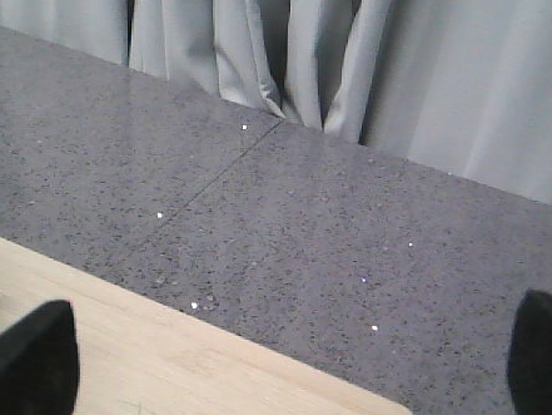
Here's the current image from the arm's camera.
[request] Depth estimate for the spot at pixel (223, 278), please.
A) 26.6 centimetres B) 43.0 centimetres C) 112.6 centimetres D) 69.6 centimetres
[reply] B) 43.0 centimetres
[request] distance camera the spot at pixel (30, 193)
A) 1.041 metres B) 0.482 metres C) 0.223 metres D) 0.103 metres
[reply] B) 0.482 metres
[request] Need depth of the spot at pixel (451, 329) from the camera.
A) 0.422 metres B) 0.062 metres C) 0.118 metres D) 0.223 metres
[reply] A) 0.422 metres
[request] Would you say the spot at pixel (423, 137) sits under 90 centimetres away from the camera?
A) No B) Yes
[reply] B) Yes
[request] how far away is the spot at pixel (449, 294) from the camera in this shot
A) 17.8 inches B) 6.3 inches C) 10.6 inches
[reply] A) 17.8 inches
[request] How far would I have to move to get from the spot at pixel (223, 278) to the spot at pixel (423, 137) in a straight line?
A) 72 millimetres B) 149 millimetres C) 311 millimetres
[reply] C) 311 millimetres
